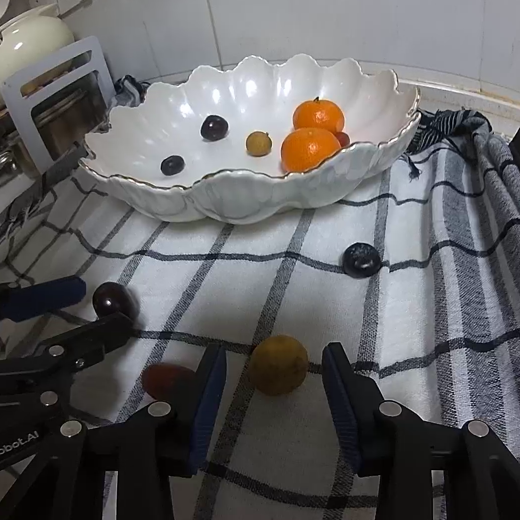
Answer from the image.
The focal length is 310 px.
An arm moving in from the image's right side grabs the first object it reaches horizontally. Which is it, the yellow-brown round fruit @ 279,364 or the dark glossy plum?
the yellow-brown round fruit

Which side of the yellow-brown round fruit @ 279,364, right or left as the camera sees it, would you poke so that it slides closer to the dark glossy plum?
right

